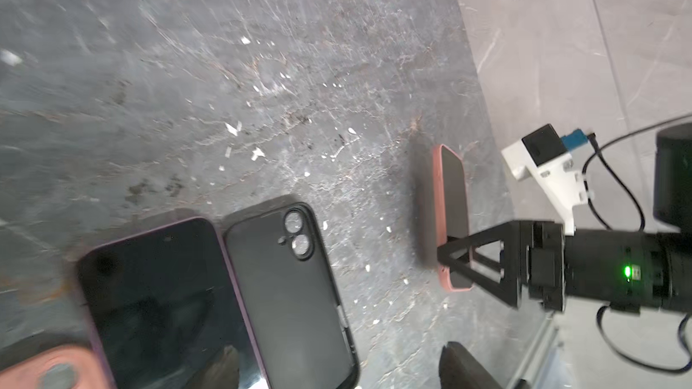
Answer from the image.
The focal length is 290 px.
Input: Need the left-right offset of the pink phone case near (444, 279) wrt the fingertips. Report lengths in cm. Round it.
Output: right 11
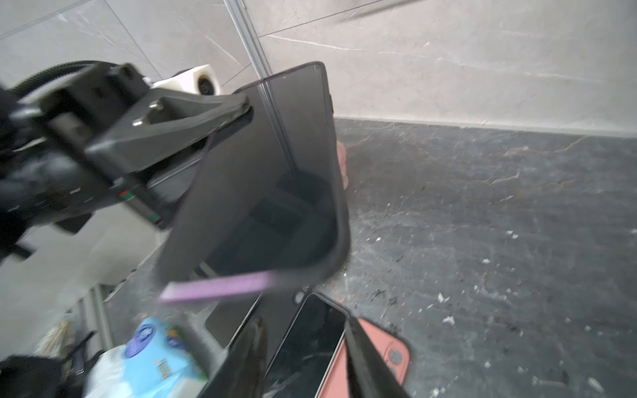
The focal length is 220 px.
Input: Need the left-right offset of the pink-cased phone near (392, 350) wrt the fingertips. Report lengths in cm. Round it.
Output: right 10
